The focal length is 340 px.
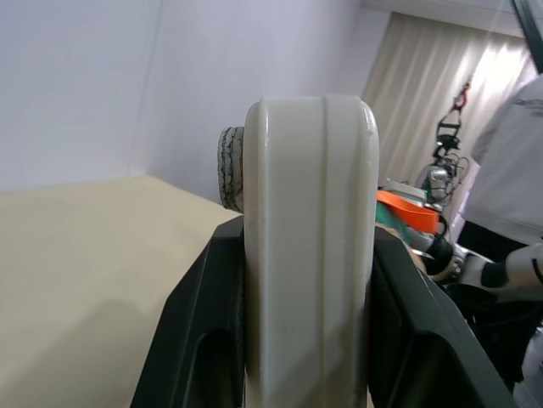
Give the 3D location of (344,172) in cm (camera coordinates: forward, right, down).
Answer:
(6.6, 1.4, -0.6)

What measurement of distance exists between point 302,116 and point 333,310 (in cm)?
3.9

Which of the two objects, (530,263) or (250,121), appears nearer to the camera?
(250,121)

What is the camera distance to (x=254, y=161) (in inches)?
2.65

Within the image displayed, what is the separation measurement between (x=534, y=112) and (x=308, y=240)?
1266mm

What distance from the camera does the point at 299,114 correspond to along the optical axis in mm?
68

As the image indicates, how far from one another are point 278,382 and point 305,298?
0.018 metres

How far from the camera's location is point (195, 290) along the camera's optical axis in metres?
0.061

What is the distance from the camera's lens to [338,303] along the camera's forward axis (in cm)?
6.5

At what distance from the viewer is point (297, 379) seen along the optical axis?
0.066 metres

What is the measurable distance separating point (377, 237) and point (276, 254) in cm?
2.6

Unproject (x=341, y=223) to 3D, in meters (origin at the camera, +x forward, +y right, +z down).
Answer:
(0.066, 0.014, 0.004)

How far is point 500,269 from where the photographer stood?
45.3 cm

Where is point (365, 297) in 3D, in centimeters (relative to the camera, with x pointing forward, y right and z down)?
(6.6, 1.8, 1.8)

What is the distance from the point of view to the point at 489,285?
458 mm

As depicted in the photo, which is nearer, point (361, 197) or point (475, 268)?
point (361, 197)

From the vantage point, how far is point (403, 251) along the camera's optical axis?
71 millimetres

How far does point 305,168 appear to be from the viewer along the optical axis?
67 mm

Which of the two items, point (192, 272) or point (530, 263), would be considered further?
point (530, 263)

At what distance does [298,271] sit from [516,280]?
49.1 cm

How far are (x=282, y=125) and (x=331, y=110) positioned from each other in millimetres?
10
